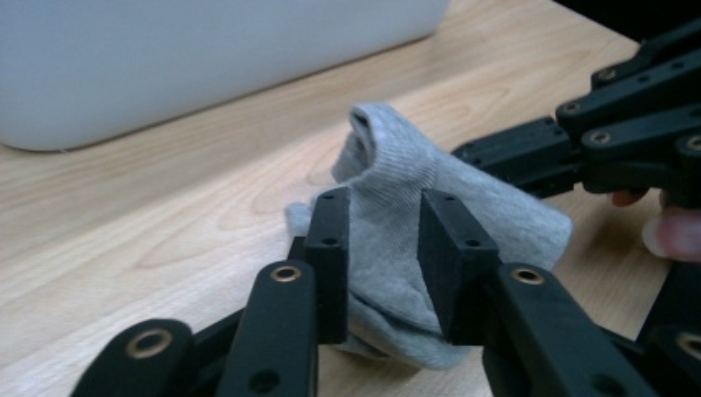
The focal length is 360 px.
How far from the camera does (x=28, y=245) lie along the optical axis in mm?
123

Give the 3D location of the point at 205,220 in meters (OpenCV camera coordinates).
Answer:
(-0.057, 0.009, 0.142)

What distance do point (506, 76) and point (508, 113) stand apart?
0.162 feet

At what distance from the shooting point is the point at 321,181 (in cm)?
16.7

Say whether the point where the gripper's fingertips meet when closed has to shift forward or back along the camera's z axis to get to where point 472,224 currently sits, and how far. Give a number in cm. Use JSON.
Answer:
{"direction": "back", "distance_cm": 3.7}

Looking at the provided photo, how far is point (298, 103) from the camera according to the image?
201 mm

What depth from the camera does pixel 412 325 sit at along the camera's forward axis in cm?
9.5

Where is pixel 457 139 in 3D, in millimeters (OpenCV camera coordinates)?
(62, -34, 206)

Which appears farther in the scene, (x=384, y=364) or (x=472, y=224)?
(x=384, y=364)

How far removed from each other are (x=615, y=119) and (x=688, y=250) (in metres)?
0.046

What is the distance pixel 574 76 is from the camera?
11.30 inches

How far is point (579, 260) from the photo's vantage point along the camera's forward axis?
6.50 inches

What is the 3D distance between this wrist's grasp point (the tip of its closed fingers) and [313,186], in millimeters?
59

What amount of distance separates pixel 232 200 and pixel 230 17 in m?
0.080

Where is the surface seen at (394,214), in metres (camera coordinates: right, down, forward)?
(0.013, 0.005, 0.105)

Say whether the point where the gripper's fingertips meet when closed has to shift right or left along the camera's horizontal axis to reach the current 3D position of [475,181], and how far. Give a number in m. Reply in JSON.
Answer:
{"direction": "right", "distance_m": 0.026}

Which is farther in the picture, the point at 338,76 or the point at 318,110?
the point at 338,76

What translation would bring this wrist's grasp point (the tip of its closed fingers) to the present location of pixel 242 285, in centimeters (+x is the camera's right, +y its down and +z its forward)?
(-4.9, 2.5, 1.5)

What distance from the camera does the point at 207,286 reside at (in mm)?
125

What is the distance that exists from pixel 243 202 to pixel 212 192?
1.4 centimetres

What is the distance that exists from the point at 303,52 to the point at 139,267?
0.450 feet

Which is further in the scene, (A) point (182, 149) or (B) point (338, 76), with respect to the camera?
(B) point (338, 76)

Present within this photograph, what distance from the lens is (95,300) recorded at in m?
0.115

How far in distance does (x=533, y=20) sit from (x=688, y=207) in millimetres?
319

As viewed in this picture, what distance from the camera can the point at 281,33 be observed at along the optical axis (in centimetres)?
18.0

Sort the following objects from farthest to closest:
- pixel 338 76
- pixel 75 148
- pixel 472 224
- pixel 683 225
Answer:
pixel 338 76 → pixel 75 148 → pixel 683 225 → pixel 472 224

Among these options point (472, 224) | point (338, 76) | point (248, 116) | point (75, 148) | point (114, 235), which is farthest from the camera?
point (338, 76)
